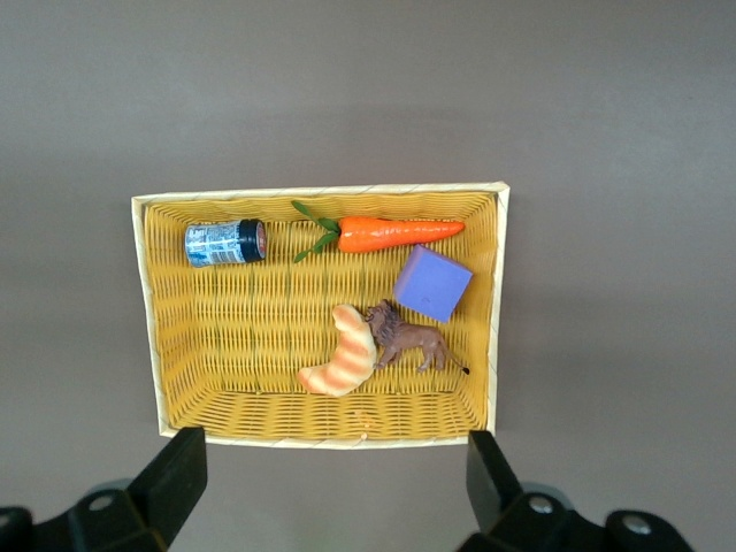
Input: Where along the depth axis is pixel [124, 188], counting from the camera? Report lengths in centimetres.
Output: 52.4 centimetres.
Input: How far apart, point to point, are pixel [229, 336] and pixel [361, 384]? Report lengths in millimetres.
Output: 175 millimetres.
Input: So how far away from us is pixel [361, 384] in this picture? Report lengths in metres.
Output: 0.553 metres.
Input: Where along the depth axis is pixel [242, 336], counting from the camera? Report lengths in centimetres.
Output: 55.0 centimetres.
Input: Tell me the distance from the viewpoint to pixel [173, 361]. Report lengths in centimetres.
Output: 52.4 centimetres.
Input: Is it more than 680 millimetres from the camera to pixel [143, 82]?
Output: No.
